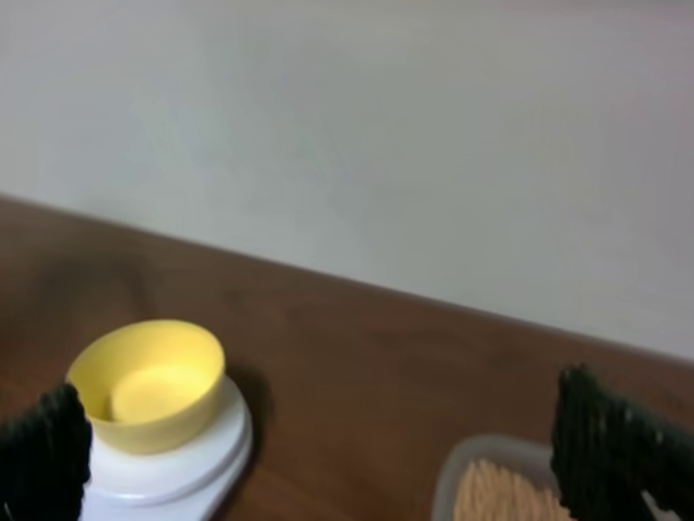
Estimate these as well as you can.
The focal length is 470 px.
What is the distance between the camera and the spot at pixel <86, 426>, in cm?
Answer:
8.7 centimetres
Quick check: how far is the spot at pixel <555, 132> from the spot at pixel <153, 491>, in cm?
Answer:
48.9 centimetres
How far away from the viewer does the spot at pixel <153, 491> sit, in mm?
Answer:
324 millimetres
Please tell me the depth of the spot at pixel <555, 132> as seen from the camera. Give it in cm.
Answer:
49.5 centimetres
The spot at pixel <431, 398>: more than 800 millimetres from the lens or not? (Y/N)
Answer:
N
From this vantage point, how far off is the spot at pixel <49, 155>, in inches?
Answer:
29.4 inches
